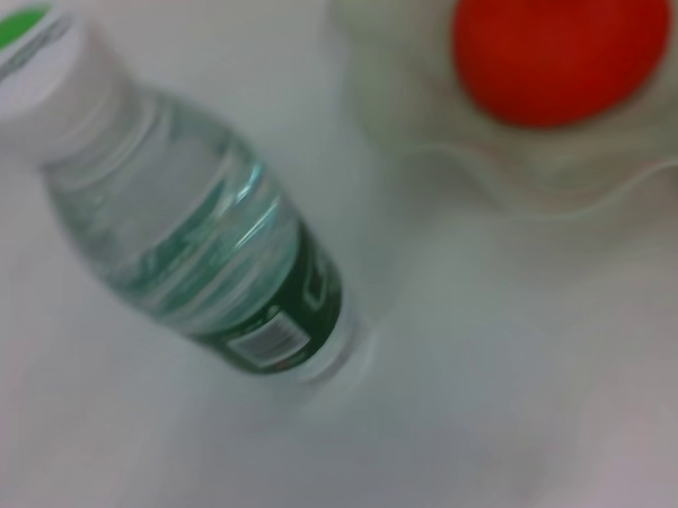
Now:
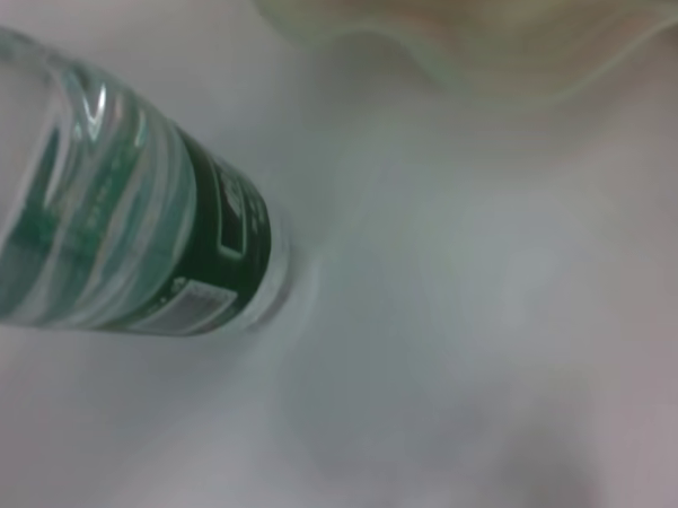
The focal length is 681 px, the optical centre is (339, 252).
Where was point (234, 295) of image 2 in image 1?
[307, 339]
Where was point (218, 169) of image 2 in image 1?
[313, 240]
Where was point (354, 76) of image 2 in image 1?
[424, 196]
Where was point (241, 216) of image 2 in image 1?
[324, 274]
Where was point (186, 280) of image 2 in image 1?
[278, 310]
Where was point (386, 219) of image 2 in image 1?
[435, 308]
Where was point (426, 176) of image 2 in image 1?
[473, 279]
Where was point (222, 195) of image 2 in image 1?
[313, 257]
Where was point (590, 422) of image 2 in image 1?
[589, 499]
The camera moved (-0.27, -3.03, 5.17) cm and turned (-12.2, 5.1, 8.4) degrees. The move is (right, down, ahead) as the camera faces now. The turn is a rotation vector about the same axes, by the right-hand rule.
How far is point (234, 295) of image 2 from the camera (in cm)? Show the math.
Match in image 1: (307, 339)
Lens distortion: small
Without the rotation = (307, 339) rotated by (12.2, -5.1, -8.4) degrees = (249, 202)
Shift in y = 202 - 295 = -93 px
Pixels from centre = 202 - 252 = -50 px
Depth = (focal length * move down - pixels from centre * move ahead) / shift = (681 * (-3.03) - (-50) * 5.17) / (-93) = (-2063.43 - (-258.5)) / (-93) = -1804.93 / (-93) = 19.4 cm
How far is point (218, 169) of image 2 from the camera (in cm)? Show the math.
Match in image 1: (313, 240)
Lens distortion: small
Without the rotation = (313, 240) rotated by (12.2, -5.1, -8.4) degrees = (238, 101)
Shift in y = 101 - 169 = -68 px
Pixels from centre = 101 - 252 = -151 px
Depth = (focal length * move down - pixels from centre * move ahead) / shift = (681 * (-3.03) - (-151) * 5.17) / (-68) = (-2063.43 - (-780.67)) / (-68) = -1282.76 / (-68) = 18.9 cm
